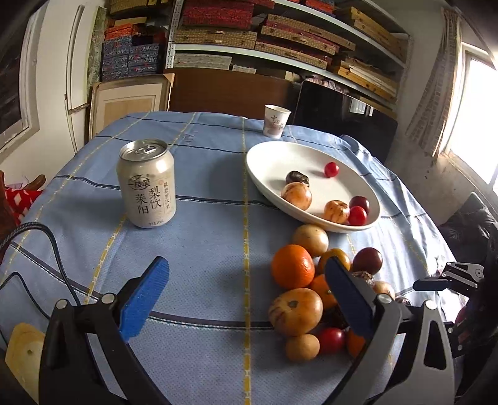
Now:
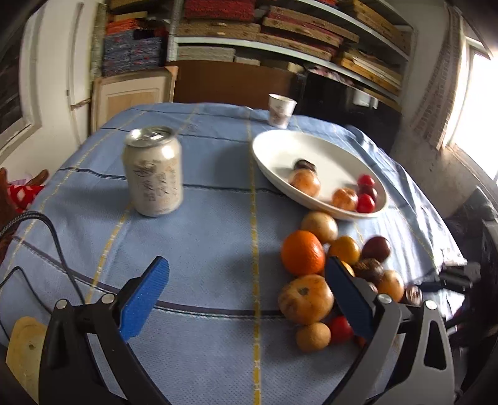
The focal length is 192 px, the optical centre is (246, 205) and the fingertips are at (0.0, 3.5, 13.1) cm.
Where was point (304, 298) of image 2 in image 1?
[293, 310]
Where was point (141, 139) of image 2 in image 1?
[135, 153]
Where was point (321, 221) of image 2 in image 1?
[313, 234]
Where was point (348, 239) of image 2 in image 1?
[339, 251]
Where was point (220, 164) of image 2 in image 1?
[214, 176]
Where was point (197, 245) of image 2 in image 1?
[189, 257]
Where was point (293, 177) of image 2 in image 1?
[285, 190]
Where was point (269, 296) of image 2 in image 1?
[260, 308]
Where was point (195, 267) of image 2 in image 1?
[188, 279]
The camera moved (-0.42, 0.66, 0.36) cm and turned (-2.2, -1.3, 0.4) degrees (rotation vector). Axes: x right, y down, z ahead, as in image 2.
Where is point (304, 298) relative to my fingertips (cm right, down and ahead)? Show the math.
Match in image 1: (293, 310)
Lens distortion: too large to triangulate
Depth by eye ≈ 13.3 cm
Right of the camera ≈ 4.6 cm
Down from the camera ≈ 7.3 cm
Offset = (right, down, depth) - fingertips = (4.6, 7.3, 13.3) - (0.0, 3.5, 13.1) = (4.6, 3.8, 0.2) cm
Between the fingers? no
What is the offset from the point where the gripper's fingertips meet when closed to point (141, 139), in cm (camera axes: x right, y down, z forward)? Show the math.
Match in image 1: (135, 153)
Lens distortion: too large to triangulate
Depth by eye ≈ 16.3 cm
Right of the camera ≈ -10.5 cm
Down from the camera ≈ -6.6 cm
Offset = (right, down, depth) - fingertips = (-10.5, -6.6, 16.3) - (0.0, 3.5, 13.1) = (-10.5, -10.1, 3.2) cm
Between the fingers? no
